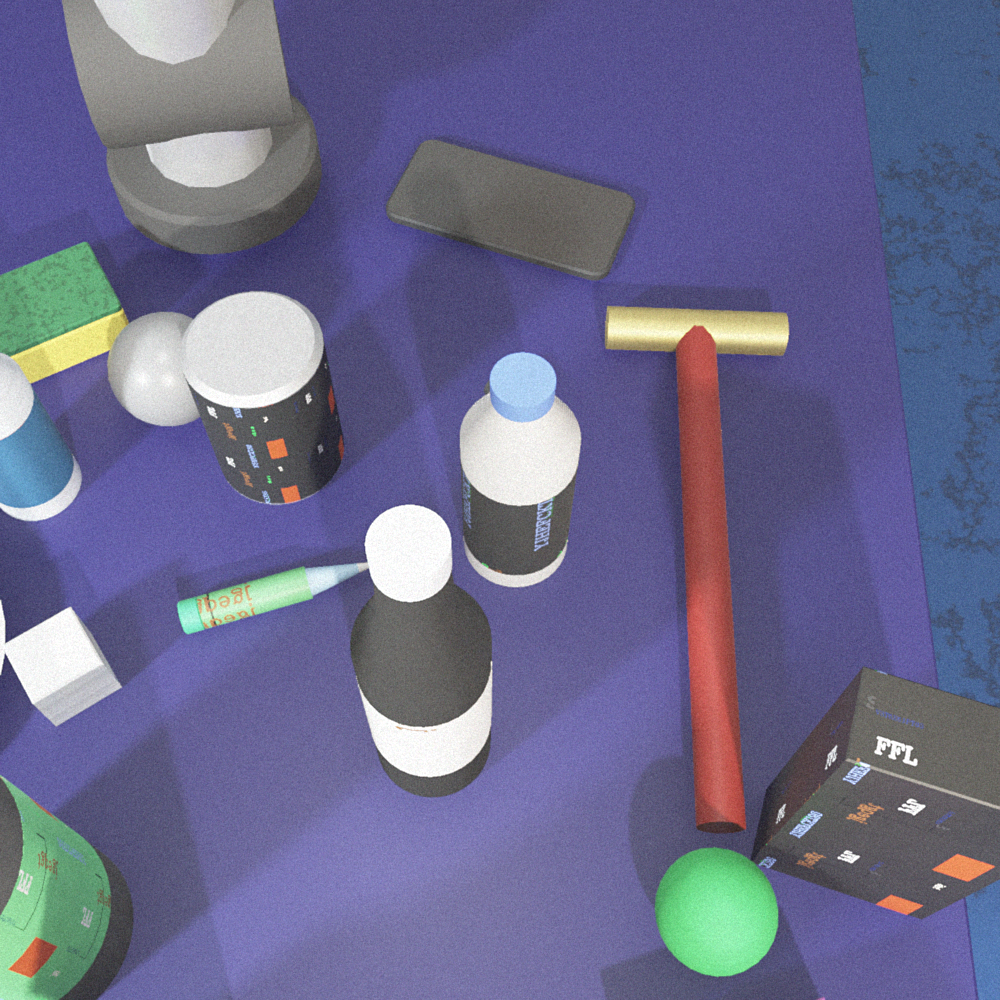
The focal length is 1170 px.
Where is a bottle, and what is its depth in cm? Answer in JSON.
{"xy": [422, 658], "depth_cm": 45.8}
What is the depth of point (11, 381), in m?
0.59
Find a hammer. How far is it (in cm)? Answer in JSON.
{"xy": [705, 529], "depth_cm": 64.7}
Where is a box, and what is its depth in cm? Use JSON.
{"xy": [890, 798], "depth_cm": 44.7}
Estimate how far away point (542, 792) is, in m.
0.60
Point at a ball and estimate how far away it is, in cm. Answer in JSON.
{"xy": [716, 911], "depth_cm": 52.0}
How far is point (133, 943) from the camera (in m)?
0.56
